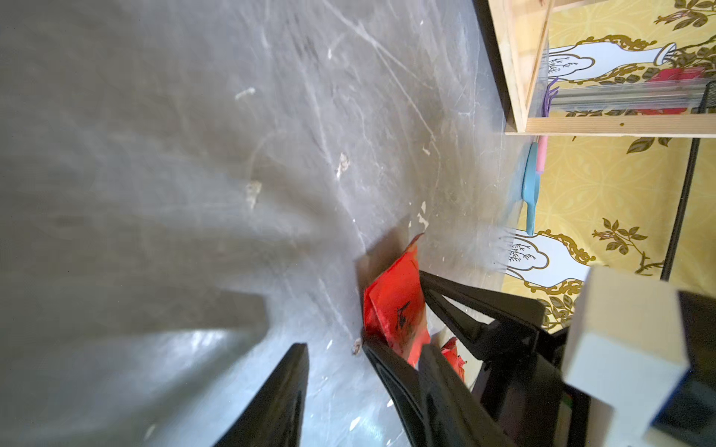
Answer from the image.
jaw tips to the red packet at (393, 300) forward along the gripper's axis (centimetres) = 5.3
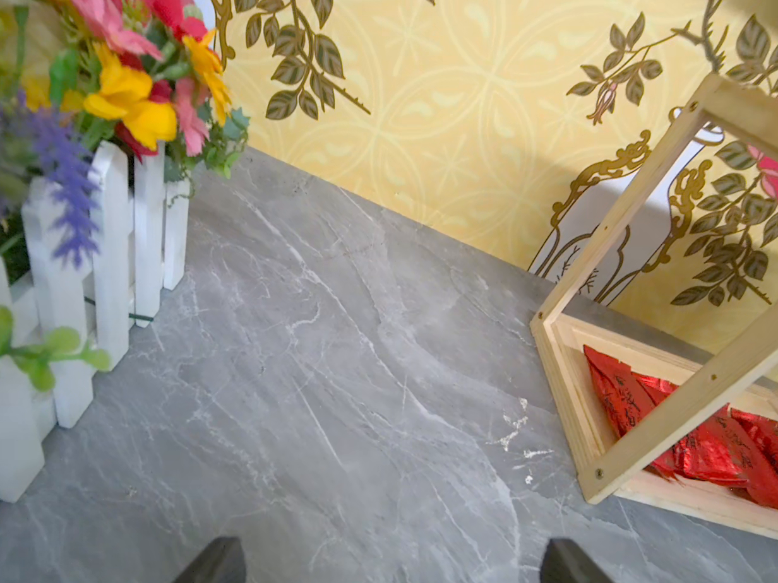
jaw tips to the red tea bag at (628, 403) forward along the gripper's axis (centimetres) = 19.0
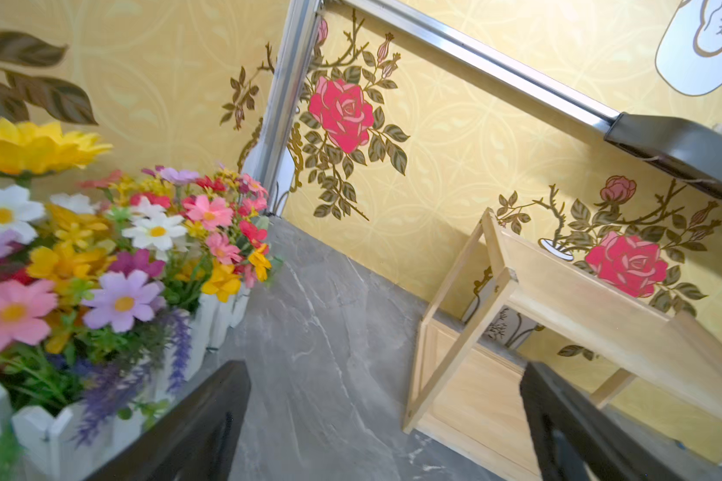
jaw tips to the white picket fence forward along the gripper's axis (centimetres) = 2.3
